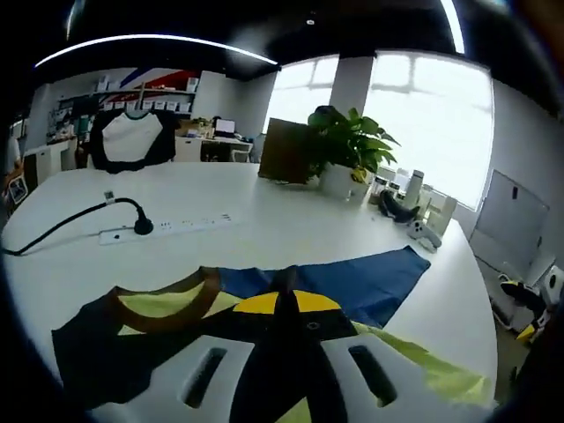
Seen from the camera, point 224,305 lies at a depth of 0.16 meters.
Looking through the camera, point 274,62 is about 2.99 meters away.
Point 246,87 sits 4.43 meters from the camera.
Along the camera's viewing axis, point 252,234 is 0.33 meters out.
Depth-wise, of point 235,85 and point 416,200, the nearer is point 416,200.
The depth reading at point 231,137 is 2.93 meters.
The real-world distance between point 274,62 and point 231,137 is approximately 1.98 meters.
